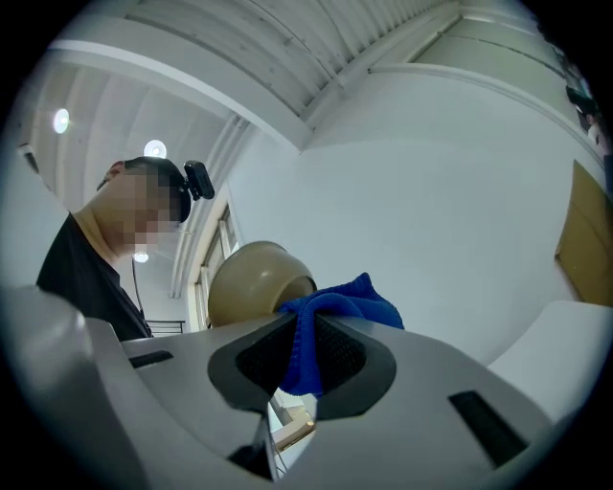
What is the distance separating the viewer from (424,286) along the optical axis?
45.7 centimetres

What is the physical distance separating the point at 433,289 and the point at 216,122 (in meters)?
3.904

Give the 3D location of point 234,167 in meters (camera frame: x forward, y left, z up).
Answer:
(2.452, 1.411, 1.421)

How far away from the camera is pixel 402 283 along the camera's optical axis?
0.514 metres

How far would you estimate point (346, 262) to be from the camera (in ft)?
2.277

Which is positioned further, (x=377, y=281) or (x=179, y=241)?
(x=179, y=241)

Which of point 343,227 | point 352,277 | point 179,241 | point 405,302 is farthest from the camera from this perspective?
point 179,241

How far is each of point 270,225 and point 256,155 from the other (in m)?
1.325

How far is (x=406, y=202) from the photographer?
56.2 cm

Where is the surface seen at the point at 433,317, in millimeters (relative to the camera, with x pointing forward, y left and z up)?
(406, -481, -290)

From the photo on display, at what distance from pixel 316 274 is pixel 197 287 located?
4.562 meters

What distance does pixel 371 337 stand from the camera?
0.202ft

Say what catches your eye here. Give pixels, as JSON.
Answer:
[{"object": "blue cloth", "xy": [335, 297]}, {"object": "bowl", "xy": [254, 282]}]

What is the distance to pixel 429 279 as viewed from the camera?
0.451 meters

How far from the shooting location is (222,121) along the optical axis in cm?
220.0

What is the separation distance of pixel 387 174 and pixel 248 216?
1.333m

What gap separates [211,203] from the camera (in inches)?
111.78

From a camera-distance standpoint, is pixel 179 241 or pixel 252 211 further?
pixel 179 241
